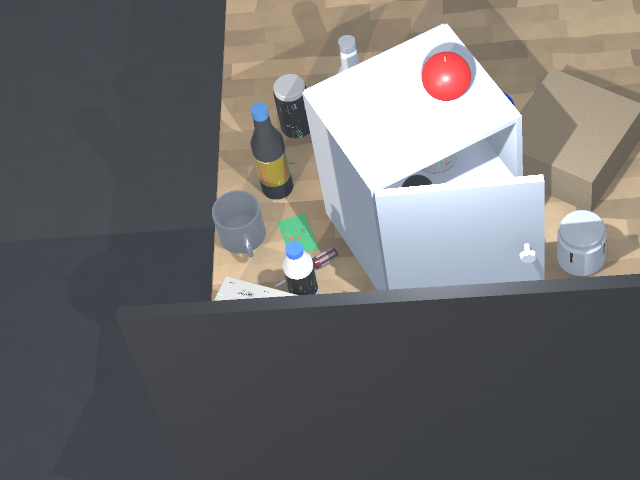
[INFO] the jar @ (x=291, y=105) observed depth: 2.84 metres
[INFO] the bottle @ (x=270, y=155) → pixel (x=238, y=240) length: 0.16 metres
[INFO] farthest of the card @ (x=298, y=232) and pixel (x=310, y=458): The card @ (x=298, y=232)
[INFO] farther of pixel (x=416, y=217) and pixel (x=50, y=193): Pixel (x=50, y=193)
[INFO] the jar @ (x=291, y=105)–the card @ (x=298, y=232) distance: 0.24 metres
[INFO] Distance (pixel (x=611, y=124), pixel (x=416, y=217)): 0.50 metres
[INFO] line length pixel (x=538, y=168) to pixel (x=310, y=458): 0.71 metres
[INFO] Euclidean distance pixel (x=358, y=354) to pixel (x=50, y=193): 1.77 metres
